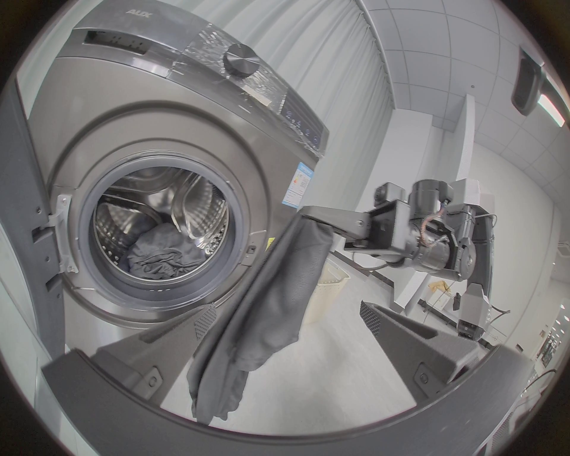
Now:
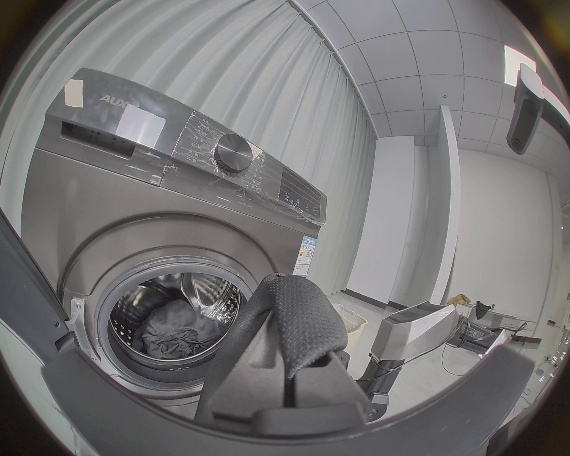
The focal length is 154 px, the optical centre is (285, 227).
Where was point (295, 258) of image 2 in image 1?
[289, 183]
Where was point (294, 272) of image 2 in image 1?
[285, 198]
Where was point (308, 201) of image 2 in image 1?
[309, 128]
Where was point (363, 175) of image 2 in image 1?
[372, 140]
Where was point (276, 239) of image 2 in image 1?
[272, 156]
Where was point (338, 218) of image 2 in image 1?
[339, 177]
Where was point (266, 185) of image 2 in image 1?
[269, 97]
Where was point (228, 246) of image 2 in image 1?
[223, 150]
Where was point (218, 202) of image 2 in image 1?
[219, 101]
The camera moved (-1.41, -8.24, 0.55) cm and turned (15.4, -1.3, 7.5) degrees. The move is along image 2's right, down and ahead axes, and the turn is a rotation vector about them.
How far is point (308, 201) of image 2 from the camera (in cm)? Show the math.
Match in image 1: (309, 128)
Lens distortion: too large to triangulate
Depth by eye ≈ 36.2 cm
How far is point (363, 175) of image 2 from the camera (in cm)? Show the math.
Match in image 1: (372, 140)
Lens distortion: too large to triangulate
Depth by eye ≈ 206.2 cm
